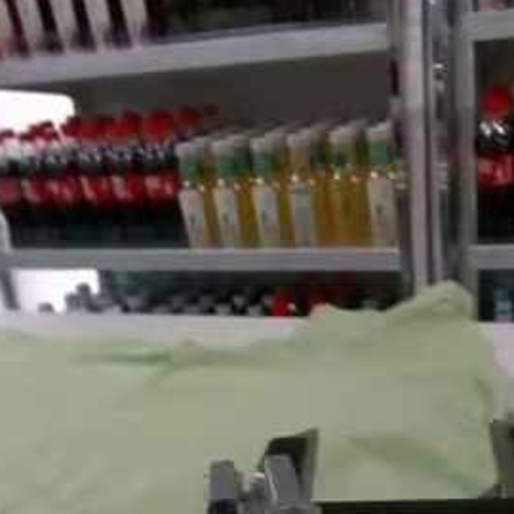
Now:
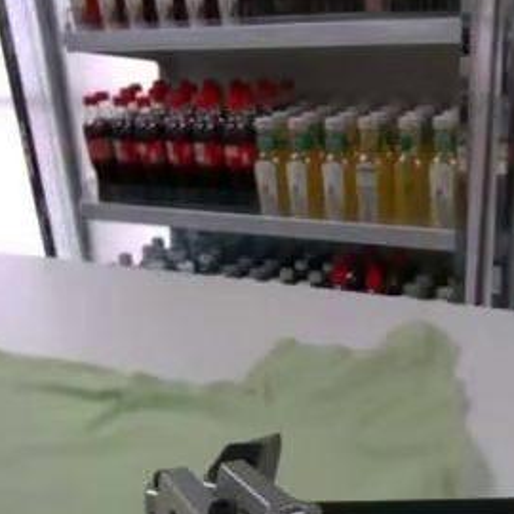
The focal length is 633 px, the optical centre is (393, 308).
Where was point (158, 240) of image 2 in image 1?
[84, 286]
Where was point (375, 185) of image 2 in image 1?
[311, 207]
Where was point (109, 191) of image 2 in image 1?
[22, 237]
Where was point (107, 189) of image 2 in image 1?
[20, 235]
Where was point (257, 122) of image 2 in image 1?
[179, 149]
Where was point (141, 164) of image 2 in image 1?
[55, 204]
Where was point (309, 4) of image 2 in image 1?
[224, 20]
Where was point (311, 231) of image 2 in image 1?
[247, 262]
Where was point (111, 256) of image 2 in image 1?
[29, 306]
